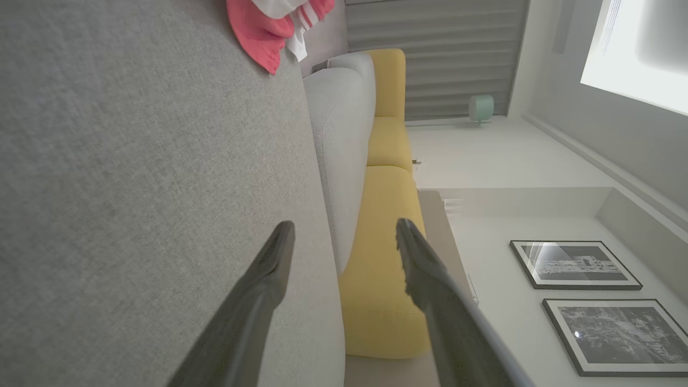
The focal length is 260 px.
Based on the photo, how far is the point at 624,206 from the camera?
1.79 meters

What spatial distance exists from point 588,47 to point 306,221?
141.34 inches

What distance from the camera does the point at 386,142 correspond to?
2.10m

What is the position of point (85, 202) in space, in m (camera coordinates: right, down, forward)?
(-0.102, -0.001, 0.100)

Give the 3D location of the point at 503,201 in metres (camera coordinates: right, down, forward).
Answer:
(1.282, -0.032, 2.094)

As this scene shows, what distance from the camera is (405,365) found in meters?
1.00

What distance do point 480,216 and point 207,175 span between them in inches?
93.28

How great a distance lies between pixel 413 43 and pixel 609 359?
347.3 centimetres

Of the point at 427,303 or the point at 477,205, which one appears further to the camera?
the point at 477,205

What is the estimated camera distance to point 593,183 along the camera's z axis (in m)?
1.98

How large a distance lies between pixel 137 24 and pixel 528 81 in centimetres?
423.9

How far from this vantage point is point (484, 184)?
210.6 centimetres

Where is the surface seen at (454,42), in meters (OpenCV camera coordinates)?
(1.362, -2.006, 3.176)

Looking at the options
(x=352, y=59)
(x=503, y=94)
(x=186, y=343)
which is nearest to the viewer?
(x=186, y=343)

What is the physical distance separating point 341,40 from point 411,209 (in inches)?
92.15

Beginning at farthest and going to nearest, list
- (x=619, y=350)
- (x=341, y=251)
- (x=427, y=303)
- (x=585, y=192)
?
(x=585, y=192) → (x=619, y=350) → (x=341, y=251) → (x=427, y=303)

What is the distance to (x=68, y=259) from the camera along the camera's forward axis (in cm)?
9.5

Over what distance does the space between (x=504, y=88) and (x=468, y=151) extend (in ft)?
4.87

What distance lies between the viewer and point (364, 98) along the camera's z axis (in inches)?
54.98

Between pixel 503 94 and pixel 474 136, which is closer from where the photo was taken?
pixel 474 136

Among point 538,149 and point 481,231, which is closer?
point 481,231

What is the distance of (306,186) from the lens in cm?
34.5

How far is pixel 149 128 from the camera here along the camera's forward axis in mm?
125
